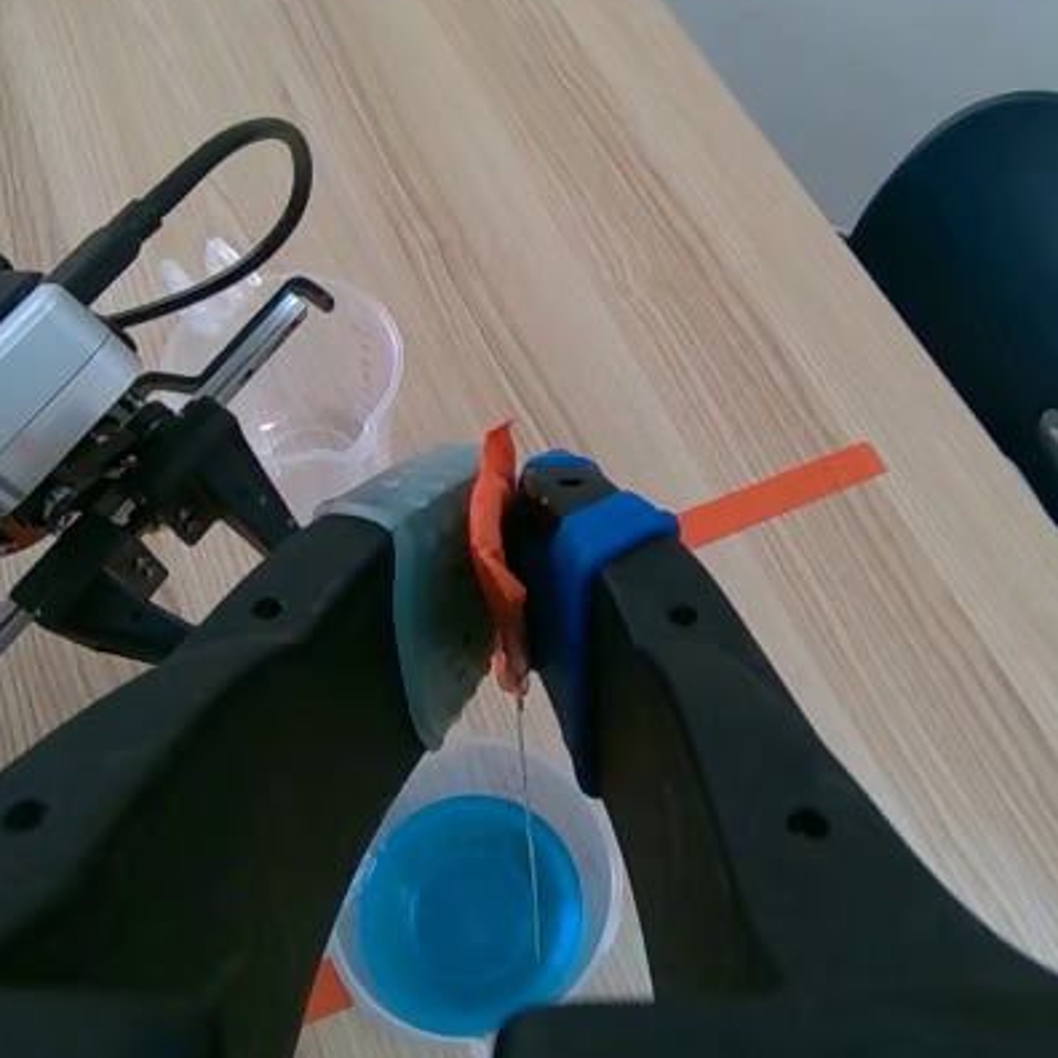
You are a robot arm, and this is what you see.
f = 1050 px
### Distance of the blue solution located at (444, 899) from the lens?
roughly 38.1 centimeters

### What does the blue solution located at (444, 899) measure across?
roughly 8.1 centimeters

